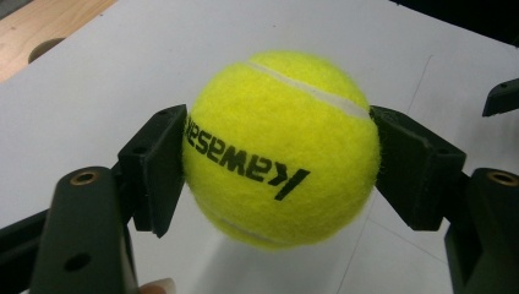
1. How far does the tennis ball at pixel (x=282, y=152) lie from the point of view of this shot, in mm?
The camera is 79 mm from the tennis ball at pixel (x=282, y=152).
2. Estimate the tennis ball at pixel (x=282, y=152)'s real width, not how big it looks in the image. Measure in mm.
My estimate is 68 mm.
